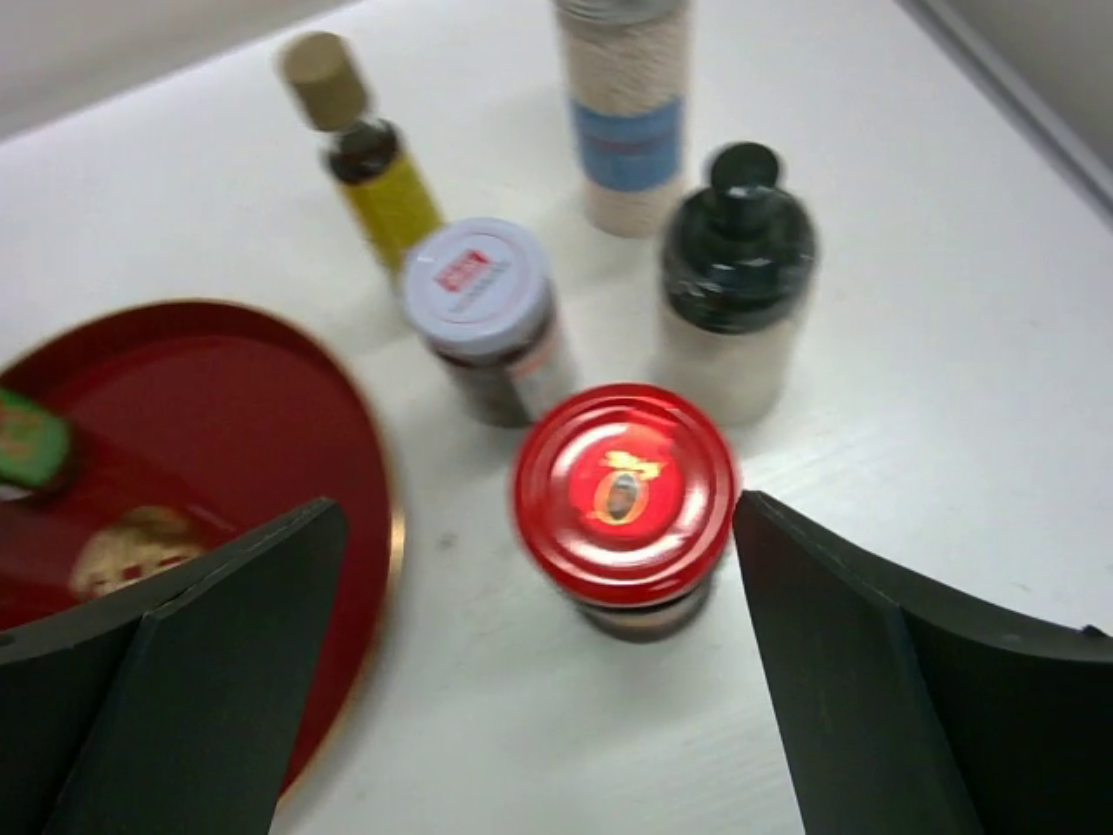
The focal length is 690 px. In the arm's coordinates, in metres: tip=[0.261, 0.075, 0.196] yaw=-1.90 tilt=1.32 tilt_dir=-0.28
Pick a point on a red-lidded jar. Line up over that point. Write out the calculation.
Red-lidded jar: at (623, 474)
Spot straight below the gripper: (573, 563)
Error right in the image ~ 0.015 m
Error up in the image ~ 0.025 m
Image right, in the arm's axes = (cos(yaw), sin(yaw)) = (cos(-1.90), sin(-1.90)) = (-0.323, -0.946)
Image up, in the arm's axes = (-sin(yaw), cos(yaw)) = (0.946, -0.323)
Move = error right * image right + error up * image up = 0.015 * (-0.323, -0.946) + 0.025 * (0.946, -0.323) = (0.019, -0.022) m
Target = tip + move = (0.261, 0.075) + (0.019, -0.022) = (0.280, 0.053) m
Distance to move = sqrt(0.019**2 + (-0.022)**2) = 0.029 m
Lined up to begin with (within 0.02 m)? 0.029 >= 0.02, so no
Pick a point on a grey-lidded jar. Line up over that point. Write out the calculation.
Grey-lidded jar: at (628, 47)
Spot straight below the gripper: (573, 563)
Error right in the image ~ 0.026 m
Error up in the image ~ 0.211 m
Image right, in the arm's axes = (cos(yaw), sin(yaw)) = (cos(-1.90), sin(-1.90)) = (-0.323, -0.946)
Image up, in the arm's axes = (-sin(yaw), cos(yaw)) = (0.946, -0.323)
Move = error right * image right + error up * image up = 0.026 * (-0.323, -0.946) + 0.211 * (0.946, -0.323) = (0.191, -0.093) m
Target = tip + move = (0.261, 0.075) + (0.191, -0.093) = (0.452, -0.018) m
Distance to move = sqrt(0.191**2 + (-0.093)**2) = 0.212 m
Lined up to begin with (within 0.02 m)? 0.212 >= 0.02, so no
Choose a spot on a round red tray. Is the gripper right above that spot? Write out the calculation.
Round red tray: at (211, 413)
Spot straight below the gripper: (573, 563)
Error right in the image ~ -0.225 m
Error up in the image ~ 0.124 m
Image right, in the arm's axes = (cos(yaw), sin(yaw)) = (cos(-1.90), sin(-1.90)) = (-0.323, -0.946)
Image up, in the arm's axes = (-sin(yaw), cos(yaw)) = (0.946, -0.323)
Move = error right * image right + error up * image up = -0.225 * (-0.323, -0.946) + 0.124 * (0.946, -0.323) = (0.190, 0.173) m
Target = tip + move = (0.261, 0.075) + (0.190, 0.173) = (0.451, 0.248) m
Distance to move = sqrt(0.190**2 + 0.173**2) = 0.257 m
Lined up (within 0.02 m)? 0.257 >= 0.02, so no
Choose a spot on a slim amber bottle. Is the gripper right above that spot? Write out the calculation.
Slim amber bottle: at (369, 160)
Spot straight below the gripper: (573, 563)
Error right in the image ~ -0.089 m
Error up in the image ~ 0.184 m
Image right, in the arm's axes = (cos(yaw), sin(yaw)) = (cos(-1.90), sin(-1.90)) = (-0.323, -0.946)
Image up, in the arm's axes = (-sin(yaw), cos(yaw)) = (0.946, -0.323)
Move = error right * image right + error up * image up = -0.089 * (-0.323, -0.946) + 0.184 * (0.946, -0.323) = (0.203, 0.025) m
Target = tip + move = (0.261, 0.075) + (0.203, 0.025) = (0.464, 0.100) m
Distance to move = sqrt(0.203**2 + 0.025**2) = 0.205 m
Lined up (within 0.02 m)? 0.205 >= 0.02, so no
